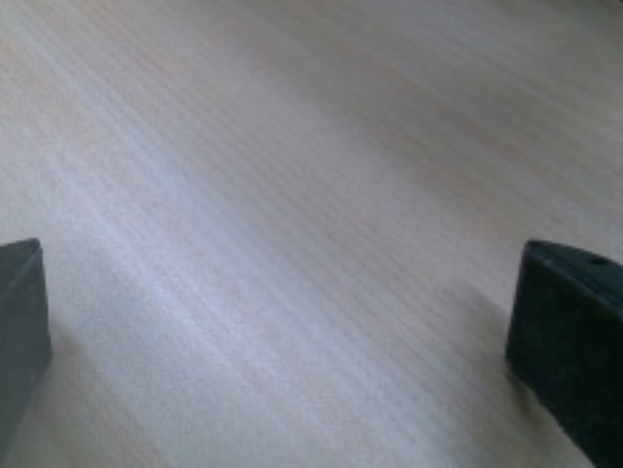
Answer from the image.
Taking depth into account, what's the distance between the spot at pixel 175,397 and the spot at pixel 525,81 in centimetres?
About 10.4 cm.

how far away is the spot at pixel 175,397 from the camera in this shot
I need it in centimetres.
About 9.7 cm.

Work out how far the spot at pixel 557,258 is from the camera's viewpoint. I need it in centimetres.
About 8.5 cm.

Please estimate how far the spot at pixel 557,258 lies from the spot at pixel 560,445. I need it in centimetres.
About 3.6 cm.

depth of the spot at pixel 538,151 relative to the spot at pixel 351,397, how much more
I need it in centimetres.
About 3.0 cm.

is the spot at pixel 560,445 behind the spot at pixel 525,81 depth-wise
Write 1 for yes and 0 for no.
0

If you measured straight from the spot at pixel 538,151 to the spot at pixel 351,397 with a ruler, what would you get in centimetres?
About 6.8 cm.

